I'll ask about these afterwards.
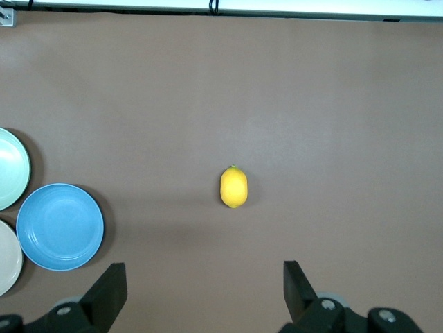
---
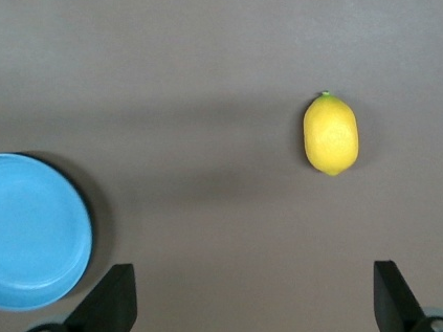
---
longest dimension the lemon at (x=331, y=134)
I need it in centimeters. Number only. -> 9
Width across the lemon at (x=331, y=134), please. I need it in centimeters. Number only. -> 6
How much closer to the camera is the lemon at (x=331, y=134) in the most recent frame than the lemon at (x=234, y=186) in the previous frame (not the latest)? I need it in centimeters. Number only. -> 13
